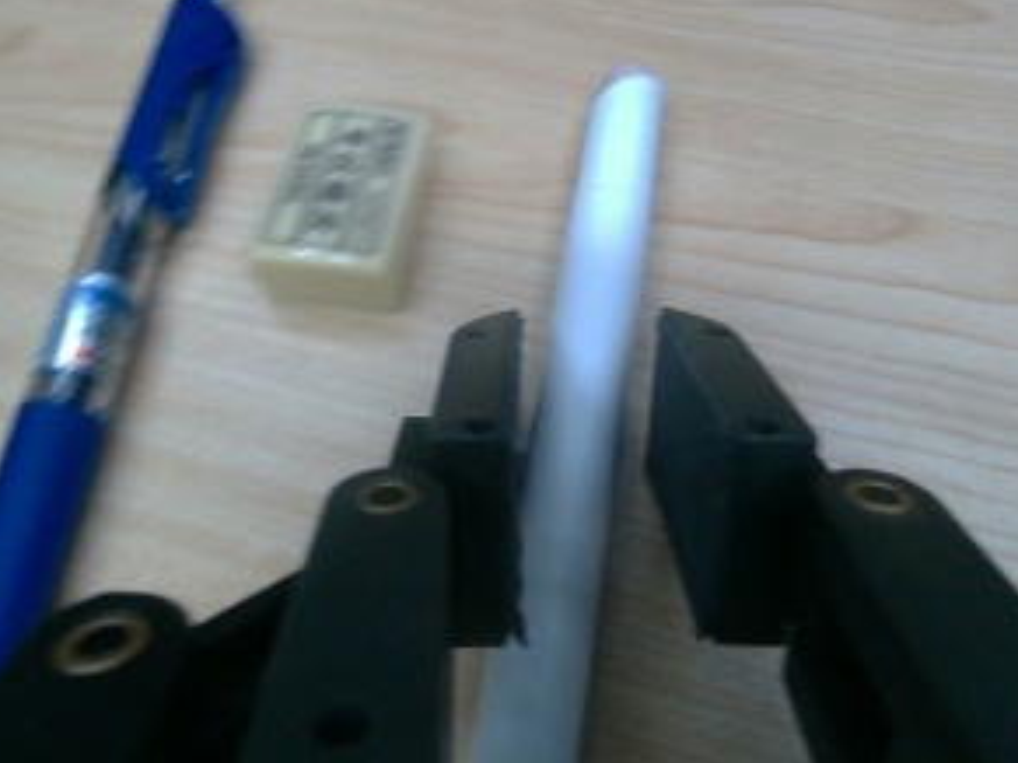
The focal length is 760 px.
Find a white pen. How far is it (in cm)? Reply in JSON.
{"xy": [596, 362], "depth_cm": 9.5}
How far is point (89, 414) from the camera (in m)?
0.107
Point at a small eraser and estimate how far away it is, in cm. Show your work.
Position in the image: (344, 204)
Endpoints: (324, 302), (358, 109)
Apparent size = sqrt((358 - 324)**2 + (302 - 109)**2) = 196 px
Actual size ~ 3.3 cm
Depth = focal length * actual size / apparent size = 760 * 3.3 / 196 = 12.8 cm
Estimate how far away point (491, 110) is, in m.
0.144
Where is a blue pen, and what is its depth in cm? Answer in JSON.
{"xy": [103, 330], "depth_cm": 11.2}
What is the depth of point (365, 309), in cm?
12.3
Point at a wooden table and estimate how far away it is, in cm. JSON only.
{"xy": [998, 138], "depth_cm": 13.9}
